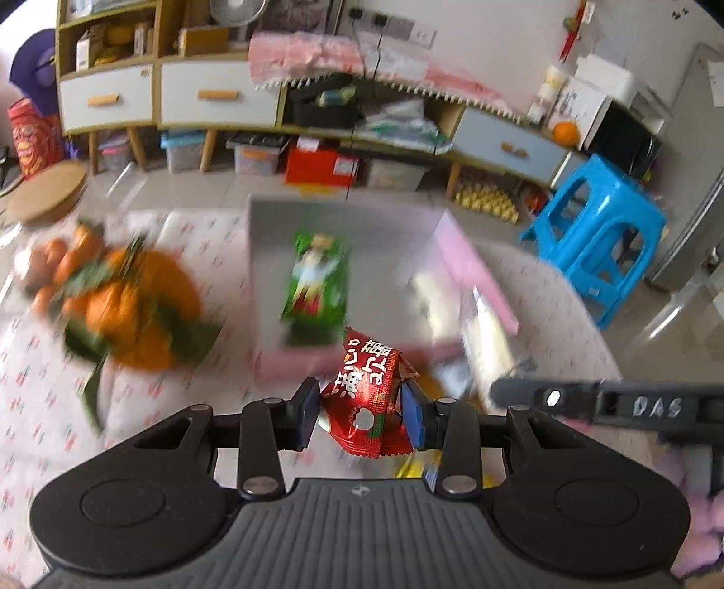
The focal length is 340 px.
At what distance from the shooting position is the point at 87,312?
0.172 m

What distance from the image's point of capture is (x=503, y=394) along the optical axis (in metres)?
0.160

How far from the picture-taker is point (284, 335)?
292 mm

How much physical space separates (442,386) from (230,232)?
0.277 metres

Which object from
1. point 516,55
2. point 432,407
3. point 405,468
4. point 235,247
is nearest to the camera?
point 432,407

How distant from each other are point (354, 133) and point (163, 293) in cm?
89.2

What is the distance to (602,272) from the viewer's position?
104.5cm

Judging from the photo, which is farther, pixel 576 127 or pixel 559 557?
pixel 576 127

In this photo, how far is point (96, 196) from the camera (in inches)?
31.14

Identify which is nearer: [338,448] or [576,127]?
[338,448]

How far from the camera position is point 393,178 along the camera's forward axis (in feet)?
3.586

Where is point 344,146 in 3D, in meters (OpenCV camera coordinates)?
(-0.044, -0.499, 0.952)

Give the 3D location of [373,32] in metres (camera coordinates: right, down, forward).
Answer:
(0.049, -0.927, 0.850)

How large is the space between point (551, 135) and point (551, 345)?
3.367 feet

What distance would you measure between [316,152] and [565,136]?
2.950 feet

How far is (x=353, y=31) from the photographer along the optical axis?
2.766 ft

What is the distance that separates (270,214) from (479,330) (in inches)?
10.29

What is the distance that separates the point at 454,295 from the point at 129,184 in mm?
1060

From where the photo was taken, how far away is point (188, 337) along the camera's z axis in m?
0.198

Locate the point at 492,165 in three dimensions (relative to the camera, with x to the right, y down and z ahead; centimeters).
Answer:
(47.3, -50.6, 104.7)

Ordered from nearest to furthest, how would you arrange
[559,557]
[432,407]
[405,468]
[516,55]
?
[559,557] → [432,407] → [405,468] → [516,55]

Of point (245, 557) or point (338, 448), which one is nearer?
point (245, 557)

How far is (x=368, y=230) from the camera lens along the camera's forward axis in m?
0.410
